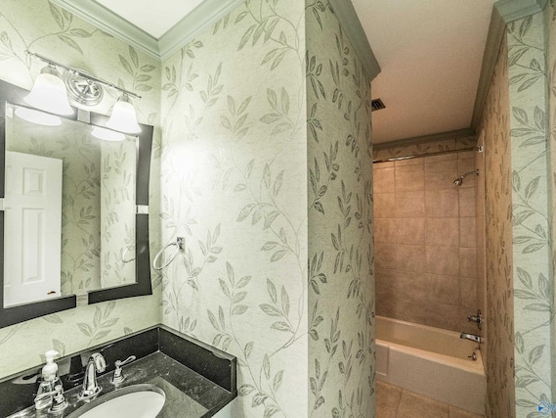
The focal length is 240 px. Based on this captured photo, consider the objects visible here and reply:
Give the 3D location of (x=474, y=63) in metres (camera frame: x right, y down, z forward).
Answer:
(1.16, -0.86, 1.48)

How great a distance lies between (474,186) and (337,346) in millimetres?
2485

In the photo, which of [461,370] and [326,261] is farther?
[461,370]

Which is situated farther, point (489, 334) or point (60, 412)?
point (489, 334)

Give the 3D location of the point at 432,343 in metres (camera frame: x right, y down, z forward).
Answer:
(1.67, 1.46, 2.71)

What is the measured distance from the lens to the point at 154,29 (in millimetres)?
1186

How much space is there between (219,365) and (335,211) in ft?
2.57

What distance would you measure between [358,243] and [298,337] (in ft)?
1.93

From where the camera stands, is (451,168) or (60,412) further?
(451,168)

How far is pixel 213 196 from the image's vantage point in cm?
105

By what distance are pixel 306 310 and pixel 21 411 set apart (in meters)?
1.05

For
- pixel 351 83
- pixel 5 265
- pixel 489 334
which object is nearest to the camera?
pixel 5 265

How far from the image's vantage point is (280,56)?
860 mm

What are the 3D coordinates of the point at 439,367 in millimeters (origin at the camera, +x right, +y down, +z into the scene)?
(1379, 1360, 2137)

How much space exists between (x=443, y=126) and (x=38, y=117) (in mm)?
3062

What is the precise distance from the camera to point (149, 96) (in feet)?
4.14

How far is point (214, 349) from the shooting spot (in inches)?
39.8

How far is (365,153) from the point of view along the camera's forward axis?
140 centimetres

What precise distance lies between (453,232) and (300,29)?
106 inches

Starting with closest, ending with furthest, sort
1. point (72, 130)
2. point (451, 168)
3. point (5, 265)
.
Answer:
1. point (5, 265)
2. point (72, 130)
3. point (451, 168)

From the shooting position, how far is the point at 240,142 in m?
0.96

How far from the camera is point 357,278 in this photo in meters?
1.20

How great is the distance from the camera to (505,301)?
1314 mm
